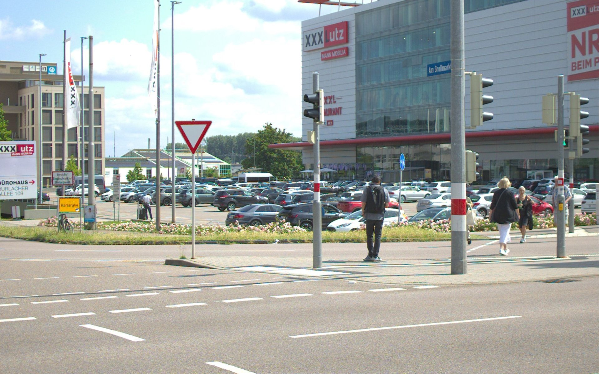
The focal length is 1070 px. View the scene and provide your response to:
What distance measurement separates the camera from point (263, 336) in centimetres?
1041

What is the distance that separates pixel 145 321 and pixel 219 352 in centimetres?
274

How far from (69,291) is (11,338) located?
531cm

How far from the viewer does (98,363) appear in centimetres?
919

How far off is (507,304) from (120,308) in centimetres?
478

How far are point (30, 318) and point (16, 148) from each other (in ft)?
222

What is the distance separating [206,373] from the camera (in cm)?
849

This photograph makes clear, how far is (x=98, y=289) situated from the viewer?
16538mm

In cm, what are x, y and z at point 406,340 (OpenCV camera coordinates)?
(100, 144, 989)

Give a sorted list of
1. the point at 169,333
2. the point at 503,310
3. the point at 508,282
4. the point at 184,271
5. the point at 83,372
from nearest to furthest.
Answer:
the point at 83,372 → the point at 169,333 → the point at 503,310 → the point at 508,282 → the point at 184,271

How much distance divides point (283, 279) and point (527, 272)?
153 inches

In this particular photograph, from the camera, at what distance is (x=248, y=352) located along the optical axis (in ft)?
30.9

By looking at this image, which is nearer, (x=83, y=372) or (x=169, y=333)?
(x=83, y=372)

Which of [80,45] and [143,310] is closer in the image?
[143,310]

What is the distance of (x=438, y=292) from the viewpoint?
1421cm

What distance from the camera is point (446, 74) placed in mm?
17357

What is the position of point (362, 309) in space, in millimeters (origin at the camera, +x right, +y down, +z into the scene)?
(754, 1453, 12373)

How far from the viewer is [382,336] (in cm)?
1018

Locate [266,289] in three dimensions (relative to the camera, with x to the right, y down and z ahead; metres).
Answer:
(-0.44, 1.50, 15.20)

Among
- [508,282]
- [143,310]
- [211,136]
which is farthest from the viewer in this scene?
[211,136]

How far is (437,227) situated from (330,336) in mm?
27842

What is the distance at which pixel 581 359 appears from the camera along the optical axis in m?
8.56

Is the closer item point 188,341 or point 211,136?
point 188,341
